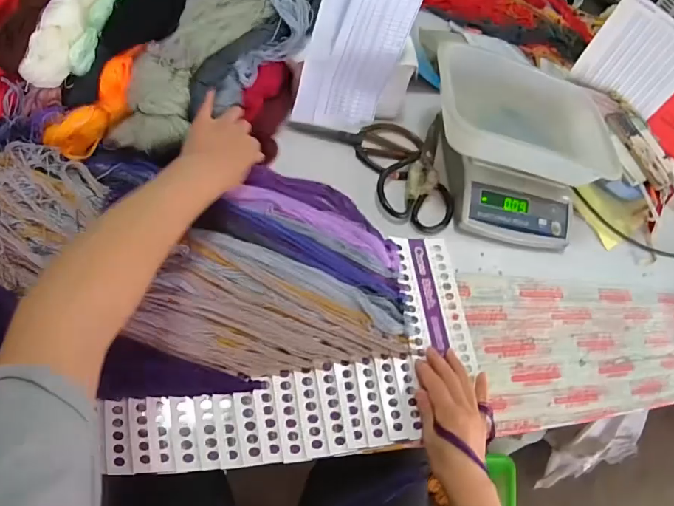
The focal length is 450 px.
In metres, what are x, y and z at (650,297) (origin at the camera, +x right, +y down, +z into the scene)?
(0.543, 0.054, 0.652)

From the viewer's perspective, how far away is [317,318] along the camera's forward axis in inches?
18.59

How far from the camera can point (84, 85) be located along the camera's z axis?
17.40 inches

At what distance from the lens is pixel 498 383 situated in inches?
20.36

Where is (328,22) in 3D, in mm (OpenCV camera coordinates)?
(-14, -302, 536)

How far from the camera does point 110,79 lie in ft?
1.436

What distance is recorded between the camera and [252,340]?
45.3cm

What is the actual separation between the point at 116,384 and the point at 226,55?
0.388 metres

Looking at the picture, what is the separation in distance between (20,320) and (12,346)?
1.9 centimetres

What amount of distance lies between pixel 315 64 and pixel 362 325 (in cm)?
35.5

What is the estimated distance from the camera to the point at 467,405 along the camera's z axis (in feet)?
1.460

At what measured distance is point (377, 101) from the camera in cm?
64.2

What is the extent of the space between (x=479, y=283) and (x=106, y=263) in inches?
17.64

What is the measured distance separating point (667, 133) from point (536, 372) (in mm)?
692

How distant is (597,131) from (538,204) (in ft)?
0.622

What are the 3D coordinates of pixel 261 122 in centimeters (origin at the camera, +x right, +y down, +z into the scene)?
(-10.1, -17.7, 58.5)

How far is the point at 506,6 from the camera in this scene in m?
0.944

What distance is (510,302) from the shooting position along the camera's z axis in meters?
0.571
